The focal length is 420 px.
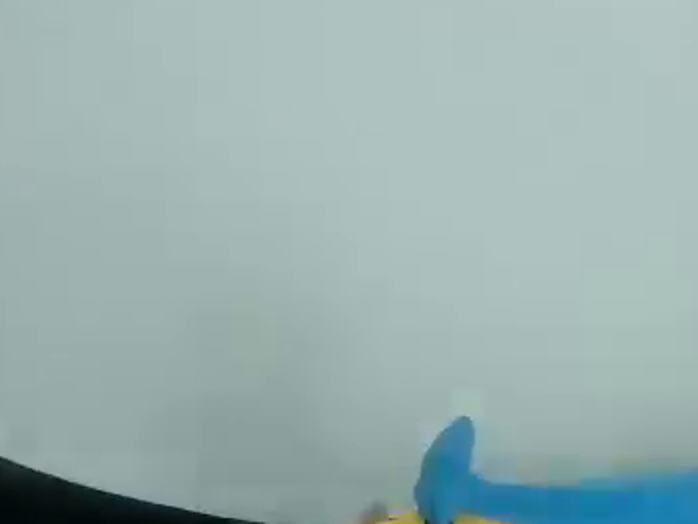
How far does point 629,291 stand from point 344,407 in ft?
0.56

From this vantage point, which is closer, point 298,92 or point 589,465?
point 298,92

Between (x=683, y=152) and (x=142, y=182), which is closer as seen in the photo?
(x=142, y=182)

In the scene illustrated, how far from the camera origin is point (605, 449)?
0.21 m

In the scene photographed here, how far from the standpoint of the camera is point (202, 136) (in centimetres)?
17.3

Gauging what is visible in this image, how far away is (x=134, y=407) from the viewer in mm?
182

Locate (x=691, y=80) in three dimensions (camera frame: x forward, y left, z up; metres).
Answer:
(0.192, -0.212, 0.134)

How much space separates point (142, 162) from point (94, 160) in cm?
2.7

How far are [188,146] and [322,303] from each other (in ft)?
0.31

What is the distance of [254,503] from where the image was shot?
194mm

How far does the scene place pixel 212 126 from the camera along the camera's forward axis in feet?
0.57

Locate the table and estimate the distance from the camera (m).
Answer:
(381, 148), 0.182 m

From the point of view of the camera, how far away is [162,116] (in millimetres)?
170

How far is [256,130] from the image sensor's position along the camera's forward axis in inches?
6.91

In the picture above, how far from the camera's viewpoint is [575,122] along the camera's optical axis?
0.19 m

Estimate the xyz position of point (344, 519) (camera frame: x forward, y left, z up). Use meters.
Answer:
(0.199, 0.008, -0.138)

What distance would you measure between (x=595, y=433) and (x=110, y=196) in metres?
0.30
